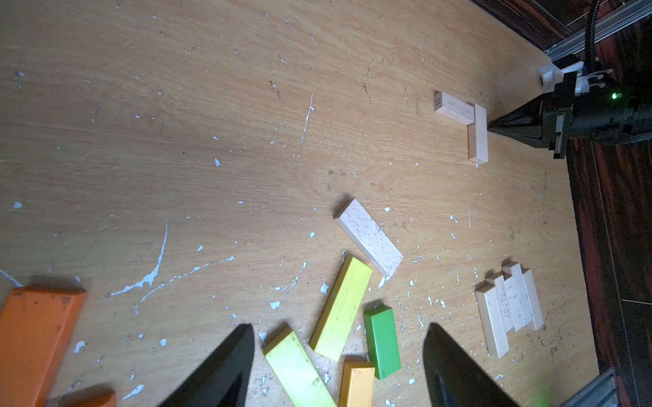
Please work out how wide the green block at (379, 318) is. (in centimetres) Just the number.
3.3

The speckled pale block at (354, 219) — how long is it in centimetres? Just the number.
9.1

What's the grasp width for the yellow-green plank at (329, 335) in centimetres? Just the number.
3.3

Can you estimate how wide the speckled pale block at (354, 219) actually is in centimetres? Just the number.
3.2

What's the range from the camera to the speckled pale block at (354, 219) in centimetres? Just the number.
24.5

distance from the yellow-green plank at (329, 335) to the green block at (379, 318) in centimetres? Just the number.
5.9

